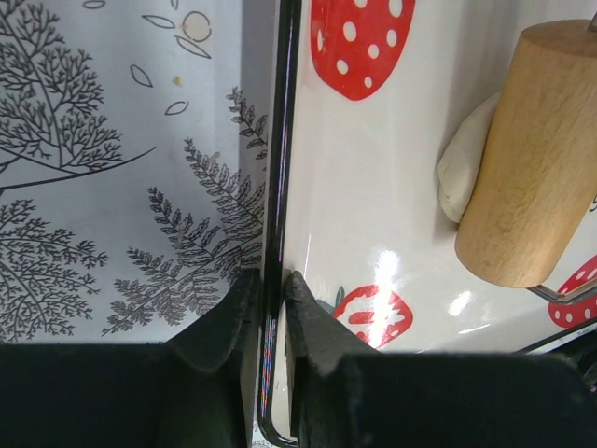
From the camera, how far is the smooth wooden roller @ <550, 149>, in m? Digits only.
0.141
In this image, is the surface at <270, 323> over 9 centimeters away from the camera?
Yes.
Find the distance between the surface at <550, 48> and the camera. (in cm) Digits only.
12.9
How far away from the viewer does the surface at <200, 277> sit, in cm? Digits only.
13.8
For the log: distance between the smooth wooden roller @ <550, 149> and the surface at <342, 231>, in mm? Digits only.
77
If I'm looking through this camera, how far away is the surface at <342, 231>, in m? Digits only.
0.161
